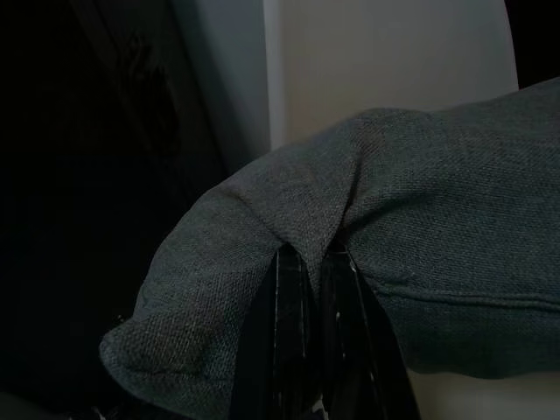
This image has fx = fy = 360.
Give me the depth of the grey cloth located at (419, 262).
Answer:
10.0cm
